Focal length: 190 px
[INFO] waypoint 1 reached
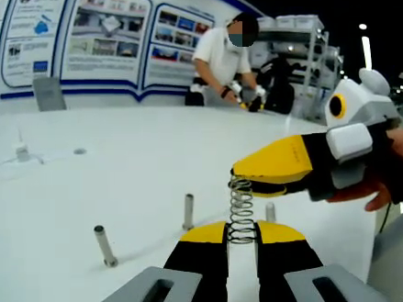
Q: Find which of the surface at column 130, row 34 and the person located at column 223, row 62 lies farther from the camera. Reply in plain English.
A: The surface at column 130, row 34 is further.
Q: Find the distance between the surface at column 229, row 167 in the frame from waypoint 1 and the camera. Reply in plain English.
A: 0.48 m or so.
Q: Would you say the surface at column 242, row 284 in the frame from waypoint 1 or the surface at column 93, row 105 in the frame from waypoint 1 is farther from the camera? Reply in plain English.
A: The surface at column 93, row 105 in the frame from waypoint 1, I'd say.
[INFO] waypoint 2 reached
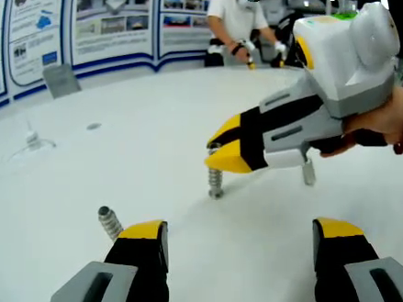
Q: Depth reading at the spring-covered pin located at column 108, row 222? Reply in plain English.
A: About 0.14 m from the camera.
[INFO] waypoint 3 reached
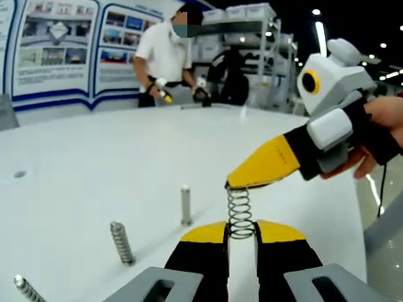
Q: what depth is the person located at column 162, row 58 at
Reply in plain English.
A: Maybe 1.40 m.
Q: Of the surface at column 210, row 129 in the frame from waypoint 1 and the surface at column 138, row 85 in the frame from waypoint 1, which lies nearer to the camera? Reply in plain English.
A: The surface at column 210, row 129 in the frame from waypoint 1 is closer.
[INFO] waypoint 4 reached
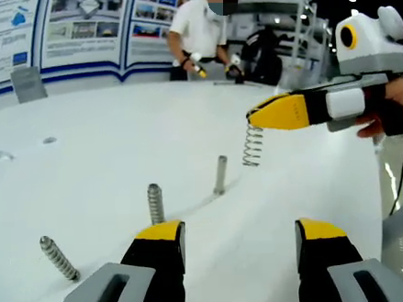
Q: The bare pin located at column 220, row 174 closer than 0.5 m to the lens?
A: yes
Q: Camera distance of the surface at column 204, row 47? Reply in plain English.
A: It's 1.42 m away.
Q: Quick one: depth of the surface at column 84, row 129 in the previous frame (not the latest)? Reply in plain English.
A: The camera is 0.68 m from the surface at column 84, row 129 in the previous frame (not the latest).
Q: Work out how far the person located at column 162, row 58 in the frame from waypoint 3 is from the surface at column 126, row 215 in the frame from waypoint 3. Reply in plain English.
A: Estimated: 1.41 m.
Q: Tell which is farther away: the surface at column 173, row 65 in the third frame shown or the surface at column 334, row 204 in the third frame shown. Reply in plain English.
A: I think the surface at column 173, row 65 in the third frame shown.
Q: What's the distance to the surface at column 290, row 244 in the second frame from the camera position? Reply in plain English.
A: 0.16 m, roughly.
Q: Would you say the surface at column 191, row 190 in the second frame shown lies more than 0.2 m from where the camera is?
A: yes
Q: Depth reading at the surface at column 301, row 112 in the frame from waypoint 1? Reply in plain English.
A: Depth: 1.90 m.
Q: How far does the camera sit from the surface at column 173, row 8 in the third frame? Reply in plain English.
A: Somewhere near 2.36 m.
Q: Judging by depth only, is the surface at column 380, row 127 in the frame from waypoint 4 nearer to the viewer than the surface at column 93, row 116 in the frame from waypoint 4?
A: yes
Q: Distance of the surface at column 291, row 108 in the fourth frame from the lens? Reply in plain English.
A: 0.14 m.
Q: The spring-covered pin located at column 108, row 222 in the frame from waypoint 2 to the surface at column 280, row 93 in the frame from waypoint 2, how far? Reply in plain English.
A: Somewhere around 0.20 m.
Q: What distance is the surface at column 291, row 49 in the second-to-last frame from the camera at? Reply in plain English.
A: 2.91 m, roughly.
